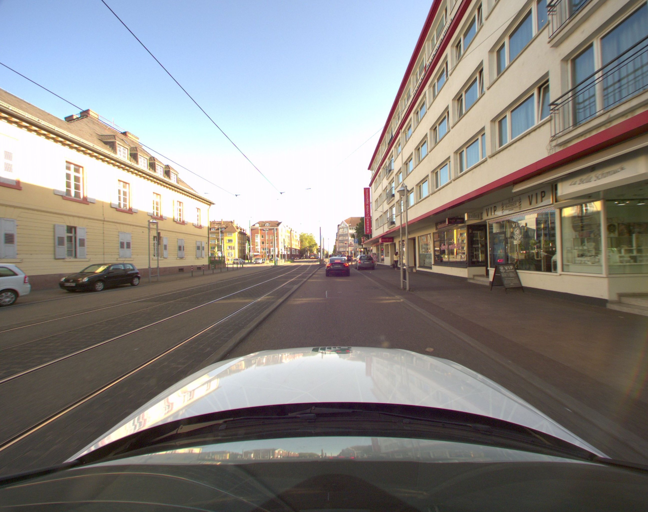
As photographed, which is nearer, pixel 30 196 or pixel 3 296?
pixel 3 296

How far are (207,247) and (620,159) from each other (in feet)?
114

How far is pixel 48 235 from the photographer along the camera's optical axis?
1405cm

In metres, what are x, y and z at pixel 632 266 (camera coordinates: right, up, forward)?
(7.56, -0.30, 6.04)

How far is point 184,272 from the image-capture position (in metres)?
26.5

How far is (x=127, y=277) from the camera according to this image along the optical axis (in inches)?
571

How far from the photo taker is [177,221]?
26.2 meters

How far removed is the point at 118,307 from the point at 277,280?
834cm

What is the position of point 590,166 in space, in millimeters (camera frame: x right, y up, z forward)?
(5578, 1847, 5160)

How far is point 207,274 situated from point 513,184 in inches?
978

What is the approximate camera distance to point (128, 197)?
1978 centimetres

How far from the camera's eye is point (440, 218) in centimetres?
1344

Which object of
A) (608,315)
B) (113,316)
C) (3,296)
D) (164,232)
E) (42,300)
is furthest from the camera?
(164,232)

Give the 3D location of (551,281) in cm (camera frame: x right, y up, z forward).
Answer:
(677, -81, 736)

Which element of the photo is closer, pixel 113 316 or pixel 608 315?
pixel 608 315

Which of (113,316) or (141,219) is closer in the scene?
(113,316)

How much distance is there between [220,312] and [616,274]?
32.5 feet

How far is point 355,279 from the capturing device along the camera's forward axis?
52.4 ft

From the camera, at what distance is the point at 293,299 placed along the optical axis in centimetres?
875

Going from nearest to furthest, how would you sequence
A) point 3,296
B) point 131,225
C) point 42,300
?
point 3,296, point 42,300, point 131,225

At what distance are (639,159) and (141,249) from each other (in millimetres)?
27276

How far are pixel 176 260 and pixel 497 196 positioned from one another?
2775 centimetres

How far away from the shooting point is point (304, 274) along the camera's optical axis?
19.2 metres
